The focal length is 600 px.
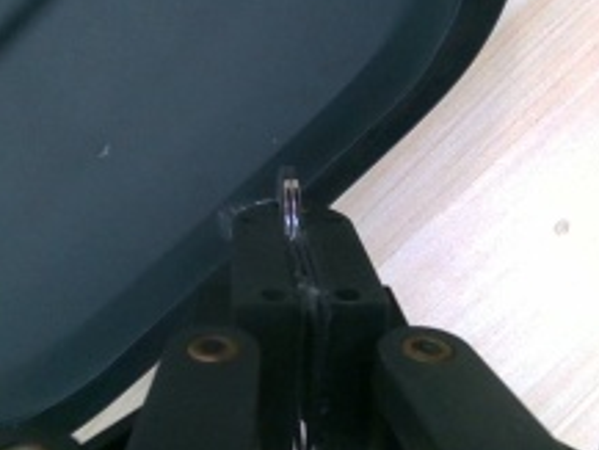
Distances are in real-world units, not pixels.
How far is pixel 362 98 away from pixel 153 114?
0.074 meters

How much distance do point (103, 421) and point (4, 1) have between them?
148mm

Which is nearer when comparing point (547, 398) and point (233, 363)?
point (233, 363)

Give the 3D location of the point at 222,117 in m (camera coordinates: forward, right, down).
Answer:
(0.204, -0.027, -0.037)

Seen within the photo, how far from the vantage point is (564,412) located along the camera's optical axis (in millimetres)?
258

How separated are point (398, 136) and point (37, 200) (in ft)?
0.398

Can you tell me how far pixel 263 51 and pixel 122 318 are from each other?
0.106 meters

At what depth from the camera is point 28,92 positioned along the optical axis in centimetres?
18.8

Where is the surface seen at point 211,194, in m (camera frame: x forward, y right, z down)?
(0.207, -0.031, -0.011)

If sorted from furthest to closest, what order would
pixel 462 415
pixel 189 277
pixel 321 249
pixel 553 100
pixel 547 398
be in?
pixel 547 398, pixel 553 100, pixel 189 277, pixel 321 249, pixel 462 415

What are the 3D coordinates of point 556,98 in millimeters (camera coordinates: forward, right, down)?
(234, 95, -47)

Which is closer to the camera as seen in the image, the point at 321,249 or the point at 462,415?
the point at 462,415

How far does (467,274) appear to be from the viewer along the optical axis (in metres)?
0.237

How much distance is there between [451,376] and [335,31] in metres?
0.163

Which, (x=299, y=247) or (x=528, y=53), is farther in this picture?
(x=528, y=53)

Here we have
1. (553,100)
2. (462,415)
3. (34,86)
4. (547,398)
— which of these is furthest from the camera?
(547,398)

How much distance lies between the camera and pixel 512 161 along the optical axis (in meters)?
0.234

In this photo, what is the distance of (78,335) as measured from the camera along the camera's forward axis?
0.671 ft

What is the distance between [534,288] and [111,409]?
167 mm

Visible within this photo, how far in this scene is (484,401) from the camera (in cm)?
6.6

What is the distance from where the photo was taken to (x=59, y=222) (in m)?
0.197

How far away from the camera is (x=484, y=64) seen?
22.5cm

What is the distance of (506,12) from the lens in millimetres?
224
